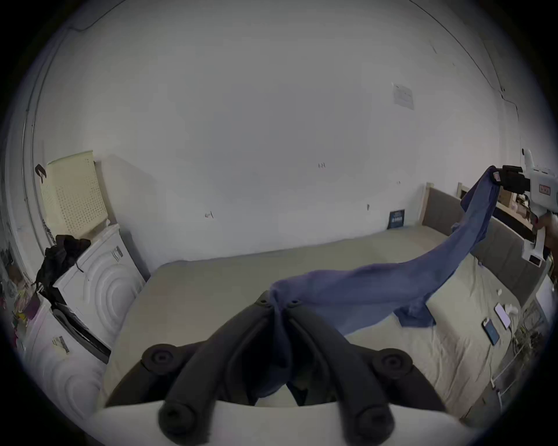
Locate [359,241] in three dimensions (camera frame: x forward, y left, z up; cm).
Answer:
(97.6, -51.8, -11.2)

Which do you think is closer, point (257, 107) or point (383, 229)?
point (257, 107)

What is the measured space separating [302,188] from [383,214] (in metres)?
0.65

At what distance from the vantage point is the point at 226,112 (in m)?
0.65

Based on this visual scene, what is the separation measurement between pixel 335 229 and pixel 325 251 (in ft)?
0.59

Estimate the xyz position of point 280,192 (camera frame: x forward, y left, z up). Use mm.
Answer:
(868, -5, 166)

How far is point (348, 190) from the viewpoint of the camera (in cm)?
91.7

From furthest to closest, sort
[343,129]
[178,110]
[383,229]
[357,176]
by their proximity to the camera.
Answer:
[383,229]
[357,176]
[343,129]
[178,110]

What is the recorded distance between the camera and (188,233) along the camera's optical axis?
0.88m

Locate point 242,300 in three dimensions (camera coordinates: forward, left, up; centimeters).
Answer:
(63.6, 15.5, -32.5)

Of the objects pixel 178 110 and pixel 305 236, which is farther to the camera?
pixel 305 236

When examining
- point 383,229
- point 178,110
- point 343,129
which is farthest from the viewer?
point 383,229

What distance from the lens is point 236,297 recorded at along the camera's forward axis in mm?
657

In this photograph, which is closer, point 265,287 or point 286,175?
point 265,287

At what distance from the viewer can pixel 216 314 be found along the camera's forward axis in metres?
0.57

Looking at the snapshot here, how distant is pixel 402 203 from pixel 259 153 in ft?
3.55

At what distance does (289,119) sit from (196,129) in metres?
0.46

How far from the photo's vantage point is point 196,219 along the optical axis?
0.86 m

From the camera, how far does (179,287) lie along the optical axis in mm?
706

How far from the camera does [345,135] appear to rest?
777 mm

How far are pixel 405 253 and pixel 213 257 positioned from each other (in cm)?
117.2

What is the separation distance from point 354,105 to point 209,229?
3.586 ft

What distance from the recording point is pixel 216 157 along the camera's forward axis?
0.74 m
